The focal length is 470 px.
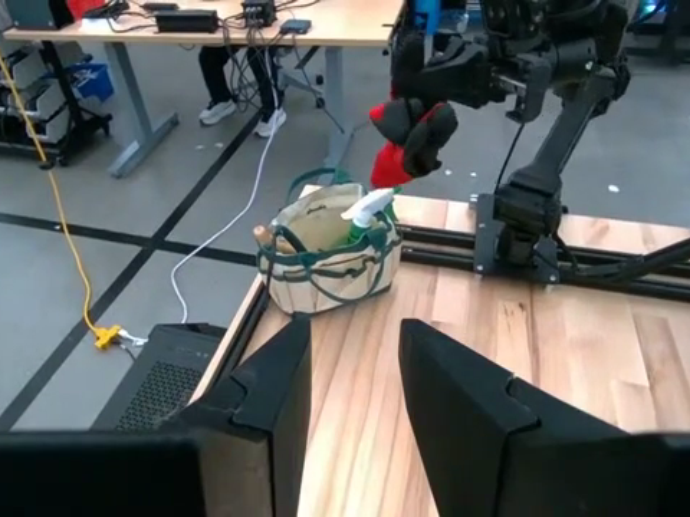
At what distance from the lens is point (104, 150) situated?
110.84 inches

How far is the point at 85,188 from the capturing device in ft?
8.213

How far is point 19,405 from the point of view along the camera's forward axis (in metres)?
1.520

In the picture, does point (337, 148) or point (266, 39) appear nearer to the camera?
point (266, 39)

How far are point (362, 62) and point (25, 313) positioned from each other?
9.610ft

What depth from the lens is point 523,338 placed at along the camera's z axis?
26.30 inches

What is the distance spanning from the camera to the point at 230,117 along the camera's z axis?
10.167 ft

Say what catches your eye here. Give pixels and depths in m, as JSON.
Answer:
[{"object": "green watering vessel", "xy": [367, 211], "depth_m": 0.641}, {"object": "glove", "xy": [410, 132], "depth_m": 0.454}]

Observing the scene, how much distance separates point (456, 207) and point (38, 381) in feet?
5.198

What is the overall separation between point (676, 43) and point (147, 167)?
3.748 meters

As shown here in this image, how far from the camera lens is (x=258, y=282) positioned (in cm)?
74.2

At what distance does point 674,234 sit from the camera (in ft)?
2.691

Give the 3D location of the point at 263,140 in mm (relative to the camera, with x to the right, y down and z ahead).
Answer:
(-505, -731, 2849)

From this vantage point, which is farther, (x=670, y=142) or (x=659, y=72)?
(x=659, y=72)

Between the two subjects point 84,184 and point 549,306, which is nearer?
point 549,306

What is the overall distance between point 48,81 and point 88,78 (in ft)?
2.197

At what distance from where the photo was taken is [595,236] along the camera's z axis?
822mm

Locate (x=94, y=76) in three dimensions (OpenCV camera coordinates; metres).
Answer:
(-1.768, -1.281, 3.156)
